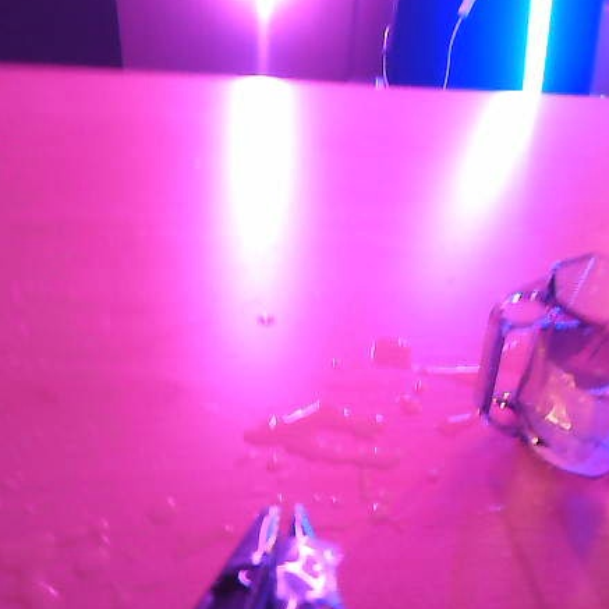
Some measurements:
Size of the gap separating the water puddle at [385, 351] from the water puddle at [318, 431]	48 millimeters
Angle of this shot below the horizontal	36 deg
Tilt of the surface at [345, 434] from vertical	90 deg
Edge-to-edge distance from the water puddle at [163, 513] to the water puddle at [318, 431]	53 millimeters
